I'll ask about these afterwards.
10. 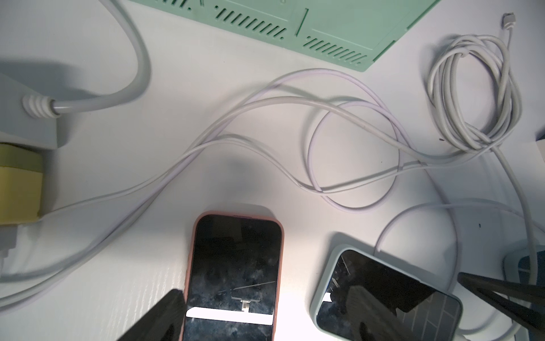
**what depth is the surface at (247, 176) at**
16.5 cm

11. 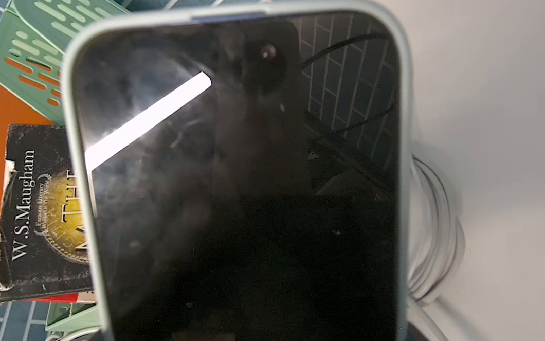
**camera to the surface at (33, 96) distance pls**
34.0 cm

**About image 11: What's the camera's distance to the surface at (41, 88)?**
34.9 cm

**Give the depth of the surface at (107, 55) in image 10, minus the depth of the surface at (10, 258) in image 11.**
-14.6 cm

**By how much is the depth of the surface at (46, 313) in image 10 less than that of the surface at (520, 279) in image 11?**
10.6 cm

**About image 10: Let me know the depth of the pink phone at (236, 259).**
14.9 cm

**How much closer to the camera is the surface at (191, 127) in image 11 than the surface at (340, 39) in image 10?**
8.8 cm

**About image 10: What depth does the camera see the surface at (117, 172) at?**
14.4 cm

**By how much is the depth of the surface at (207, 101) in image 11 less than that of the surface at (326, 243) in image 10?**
10.3 cm

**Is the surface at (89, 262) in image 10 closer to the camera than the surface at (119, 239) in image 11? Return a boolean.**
False

